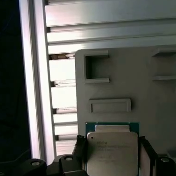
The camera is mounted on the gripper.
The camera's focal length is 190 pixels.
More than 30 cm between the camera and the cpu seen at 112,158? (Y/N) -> N
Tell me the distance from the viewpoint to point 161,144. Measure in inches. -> Looks like 10.2 in.
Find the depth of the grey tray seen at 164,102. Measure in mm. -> The grey tray seen at 164,102 sits about 254 mm away.
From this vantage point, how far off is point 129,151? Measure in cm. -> It's roughly 15.0 cm from the lens.
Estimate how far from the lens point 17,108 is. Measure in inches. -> About 45.4 in.
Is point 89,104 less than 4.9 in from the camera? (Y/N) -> N
